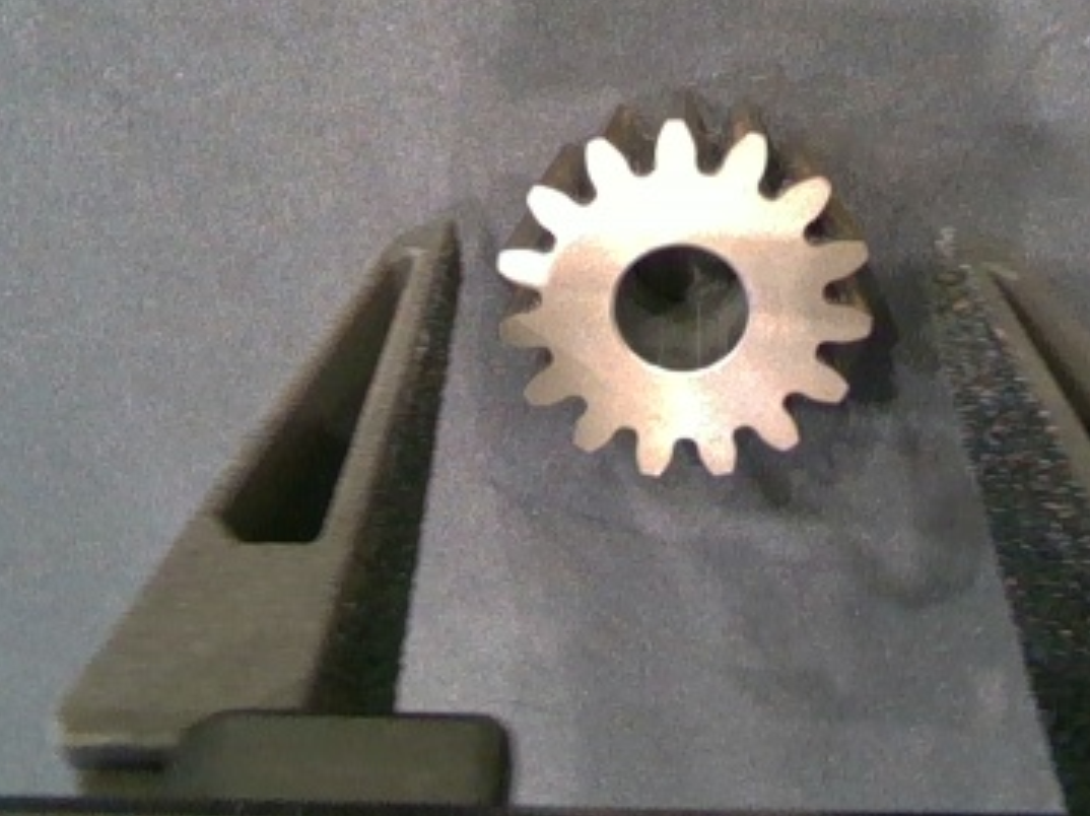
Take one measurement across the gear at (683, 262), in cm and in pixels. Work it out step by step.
Actual size: about 3.8 cm
Endpoints: (677, 120), (691, 442)
Apparent size = sqrt((691 - 677)^2 + (442 - 120)^2) = 322 px
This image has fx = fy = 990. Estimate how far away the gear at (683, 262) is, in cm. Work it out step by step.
Distance = focal length * actual size / apparent size = 990 * 3.8 / 322 = 11.7 cm
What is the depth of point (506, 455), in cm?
14.6
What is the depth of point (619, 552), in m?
0.150
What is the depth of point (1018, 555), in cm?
9.5
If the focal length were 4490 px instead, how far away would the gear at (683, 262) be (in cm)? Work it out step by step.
Distance = focal length * actual size / apparent size = 4490 * 3.8 / 322 = 53.0 cm
